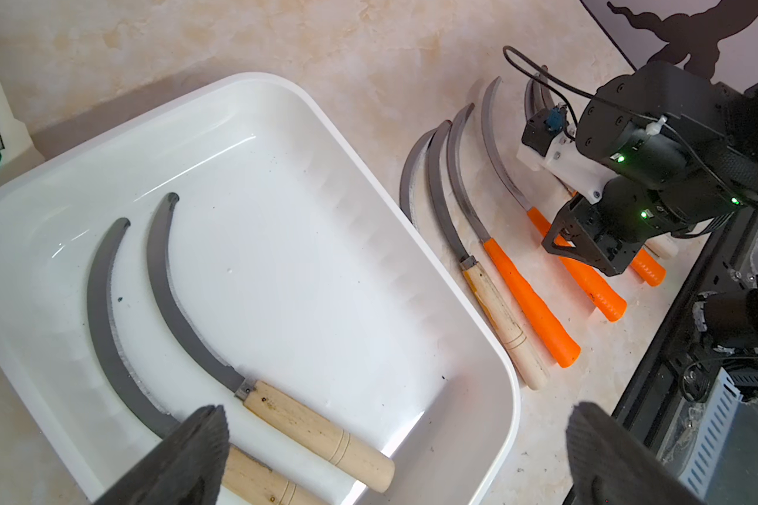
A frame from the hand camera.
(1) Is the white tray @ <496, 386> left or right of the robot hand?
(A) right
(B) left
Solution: A
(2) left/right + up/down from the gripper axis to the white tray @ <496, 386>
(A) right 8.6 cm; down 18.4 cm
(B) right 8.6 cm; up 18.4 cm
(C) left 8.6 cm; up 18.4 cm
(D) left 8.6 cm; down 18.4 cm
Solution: A
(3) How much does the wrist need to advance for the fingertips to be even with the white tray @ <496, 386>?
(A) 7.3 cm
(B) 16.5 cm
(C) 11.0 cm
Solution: B
